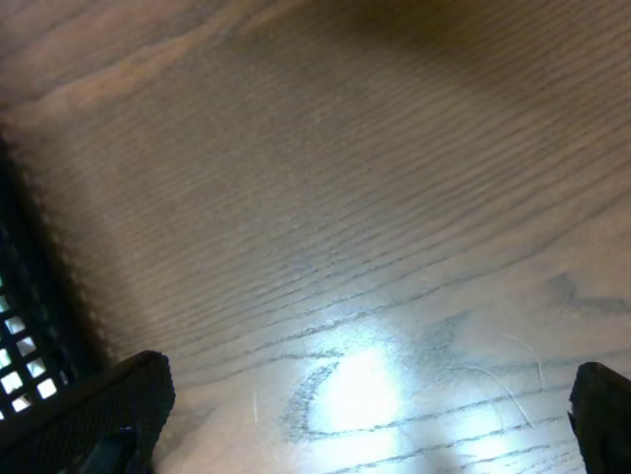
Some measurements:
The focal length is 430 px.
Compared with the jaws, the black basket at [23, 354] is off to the left.
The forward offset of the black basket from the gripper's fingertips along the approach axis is 0.095m.
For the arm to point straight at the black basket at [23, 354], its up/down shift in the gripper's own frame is 0.072m down.
